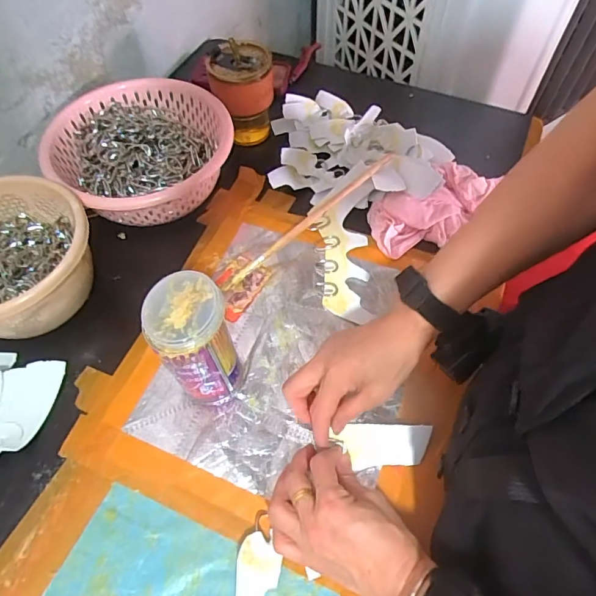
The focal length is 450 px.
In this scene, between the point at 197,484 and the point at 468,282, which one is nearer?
the point at 468,282

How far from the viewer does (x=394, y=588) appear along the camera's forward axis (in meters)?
0.31

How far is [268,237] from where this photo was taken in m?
0.57

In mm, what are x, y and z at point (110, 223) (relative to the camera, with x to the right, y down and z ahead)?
(-234, -92, 555)

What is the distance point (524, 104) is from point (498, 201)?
65.3 cm

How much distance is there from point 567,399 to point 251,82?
520 mm

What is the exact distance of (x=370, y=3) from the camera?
32.59 inches

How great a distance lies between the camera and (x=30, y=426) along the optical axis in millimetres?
431

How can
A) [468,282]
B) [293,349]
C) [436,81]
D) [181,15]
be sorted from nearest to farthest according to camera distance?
[468,282], [293,349], [181,15], [436,81]

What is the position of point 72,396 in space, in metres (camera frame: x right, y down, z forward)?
(-0.231, 0.101, 0.455)

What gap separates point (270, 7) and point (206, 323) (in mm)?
798

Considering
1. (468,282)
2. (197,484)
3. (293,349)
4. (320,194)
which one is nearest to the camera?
(468,282)

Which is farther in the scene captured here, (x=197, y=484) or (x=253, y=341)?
(x=253, y=341)

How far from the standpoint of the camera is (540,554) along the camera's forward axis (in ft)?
0.79

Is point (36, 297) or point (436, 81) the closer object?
point (36, 297)

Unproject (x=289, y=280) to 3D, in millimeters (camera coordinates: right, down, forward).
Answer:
(-10, -20, 524)

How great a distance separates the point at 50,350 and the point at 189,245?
0.20m

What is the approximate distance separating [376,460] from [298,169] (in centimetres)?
37.9

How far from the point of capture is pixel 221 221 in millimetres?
580

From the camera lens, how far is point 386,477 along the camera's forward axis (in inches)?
16.01

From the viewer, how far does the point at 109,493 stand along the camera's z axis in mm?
403

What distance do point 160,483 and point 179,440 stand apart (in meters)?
0.04

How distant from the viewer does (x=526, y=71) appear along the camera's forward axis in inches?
30.79
